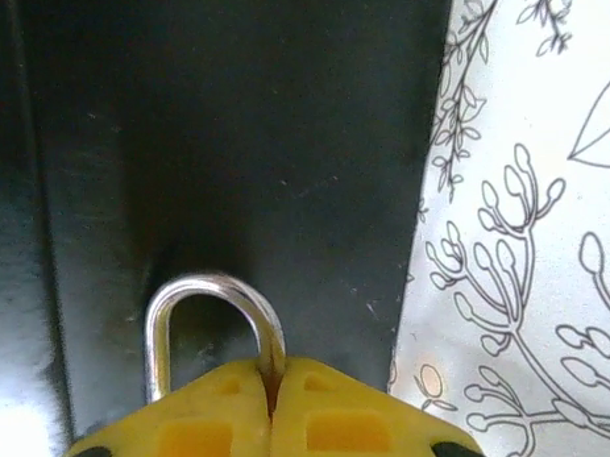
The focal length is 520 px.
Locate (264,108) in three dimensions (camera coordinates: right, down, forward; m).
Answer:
(-0.007, -0.019, 0.082)

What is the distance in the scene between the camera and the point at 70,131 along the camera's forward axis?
2.71 inches

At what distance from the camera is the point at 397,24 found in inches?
3.44

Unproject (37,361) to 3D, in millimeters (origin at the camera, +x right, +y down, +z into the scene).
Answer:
(-43, 21, 81)

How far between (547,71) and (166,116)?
2.21 inches

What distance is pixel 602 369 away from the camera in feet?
0.247

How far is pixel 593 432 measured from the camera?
0.078m

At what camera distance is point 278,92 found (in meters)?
0.082

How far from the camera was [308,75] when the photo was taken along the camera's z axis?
0.273 feet

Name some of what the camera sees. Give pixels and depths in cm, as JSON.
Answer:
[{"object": "padlock", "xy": [215, 283], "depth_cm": 8.3}]

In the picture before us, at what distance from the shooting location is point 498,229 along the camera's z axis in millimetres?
89

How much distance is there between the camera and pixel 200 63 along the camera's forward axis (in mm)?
74

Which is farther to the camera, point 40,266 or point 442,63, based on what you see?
point 442,63

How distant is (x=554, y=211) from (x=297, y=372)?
4.7 centimetres

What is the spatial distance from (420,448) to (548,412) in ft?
0.100

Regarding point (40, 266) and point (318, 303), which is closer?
point (40, 266)

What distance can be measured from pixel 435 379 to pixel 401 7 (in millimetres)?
73
